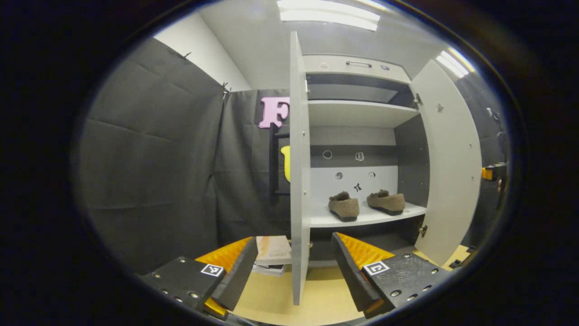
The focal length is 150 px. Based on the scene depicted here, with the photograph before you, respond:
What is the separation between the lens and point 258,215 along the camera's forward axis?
1109 mm

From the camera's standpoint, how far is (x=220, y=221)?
3.624ft

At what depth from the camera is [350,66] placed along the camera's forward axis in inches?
18.59

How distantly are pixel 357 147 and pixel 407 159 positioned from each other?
0.296 meters

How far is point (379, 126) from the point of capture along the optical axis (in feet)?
2.158

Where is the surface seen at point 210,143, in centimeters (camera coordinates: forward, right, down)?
(111.1, -69.0, -20.8)

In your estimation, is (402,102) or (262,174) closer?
(402,102)

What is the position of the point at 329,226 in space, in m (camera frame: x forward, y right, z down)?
(0.442, 0.136, 0.242)

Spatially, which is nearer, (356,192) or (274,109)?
(356,192)

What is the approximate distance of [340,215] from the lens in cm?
48.9

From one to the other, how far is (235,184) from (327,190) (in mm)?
774

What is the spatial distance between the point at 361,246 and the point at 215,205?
49.91 inches

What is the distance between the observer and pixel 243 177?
3.723 ft

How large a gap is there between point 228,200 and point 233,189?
12.8 centimetres

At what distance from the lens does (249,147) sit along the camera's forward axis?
1.165 meters

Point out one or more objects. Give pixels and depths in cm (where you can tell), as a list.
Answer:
- pale wooden desk (271, 299)
- shoe cabinet (357, 112): 54.5 cm

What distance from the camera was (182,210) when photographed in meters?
0.760
